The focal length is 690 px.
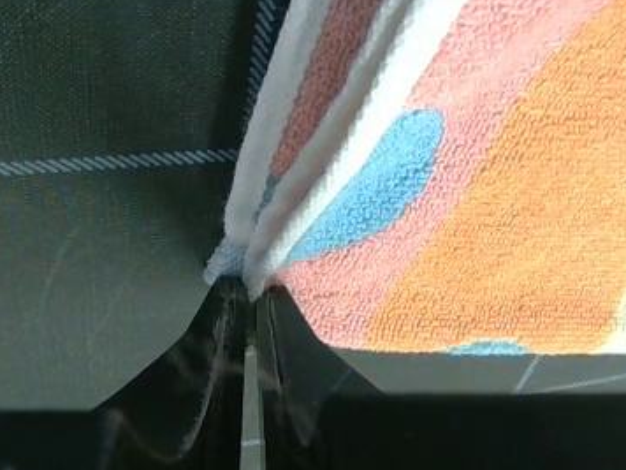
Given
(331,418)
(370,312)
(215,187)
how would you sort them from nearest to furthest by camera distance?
(331,418) → (215,187) → (370,312)

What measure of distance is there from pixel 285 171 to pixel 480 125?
1.45 inches

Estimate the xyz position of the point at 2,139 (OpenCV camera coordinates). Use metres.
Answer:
(-0.052, -0.016, 0.111)

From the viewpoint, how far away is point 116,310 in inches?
5.87

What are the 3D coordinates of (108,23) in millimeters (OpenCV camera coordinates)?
(-32, -33, 103)

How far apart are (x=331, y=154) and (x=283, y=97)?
0.01 m

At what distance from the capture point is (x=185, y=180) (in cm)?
13.0

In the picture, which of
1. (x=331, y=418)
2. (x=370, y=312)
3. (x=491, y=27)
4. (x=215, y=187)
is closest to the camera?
(x=331, y=418)

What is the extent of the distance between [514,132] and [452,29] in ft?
0.10

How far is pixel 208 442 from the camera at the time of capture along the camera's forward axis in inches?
2.64

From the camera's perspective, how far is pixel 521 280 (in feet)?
0.52

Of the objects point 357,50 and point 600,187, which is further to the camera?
point 600,187

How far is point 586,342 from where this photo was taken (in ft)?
0.58

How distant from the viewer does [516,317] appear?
0.17m

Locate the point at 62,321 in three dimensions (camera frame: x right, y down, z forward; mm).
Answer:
(-54, 19, 146)

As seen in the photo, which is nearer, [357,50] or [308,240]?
[357,50]

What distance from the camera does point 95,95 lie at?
111 mm

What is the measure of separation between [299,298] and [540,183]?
5.4 centimetres

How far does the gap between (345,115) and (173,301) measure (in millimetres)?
61

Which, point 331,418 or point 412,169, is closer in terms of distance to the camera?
point 331,418

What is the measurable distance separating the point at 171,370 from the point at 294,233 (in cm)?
4.5

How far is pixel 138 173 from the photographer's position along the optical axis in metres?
0.12

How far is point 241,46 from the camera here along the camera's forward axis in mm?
113
